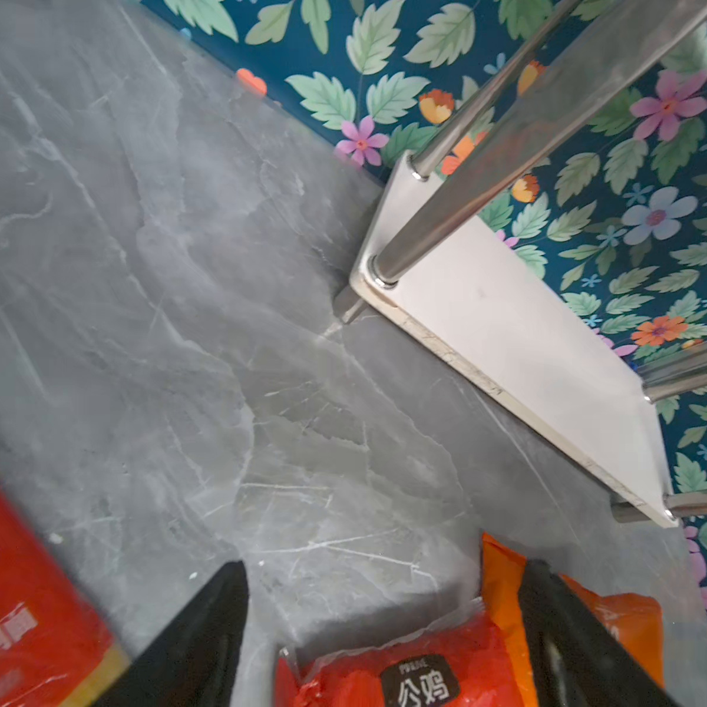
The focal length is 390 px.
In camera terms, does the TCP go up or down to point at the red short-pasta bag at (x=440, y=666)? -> down
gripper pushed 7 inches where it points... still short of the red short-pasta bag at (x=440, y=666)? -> no
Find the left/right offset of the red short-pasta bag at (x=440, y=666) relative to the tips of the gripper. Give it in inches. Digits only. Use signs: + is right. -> 1.2
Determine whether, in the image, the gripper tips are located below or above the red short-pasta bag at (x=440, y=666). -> above
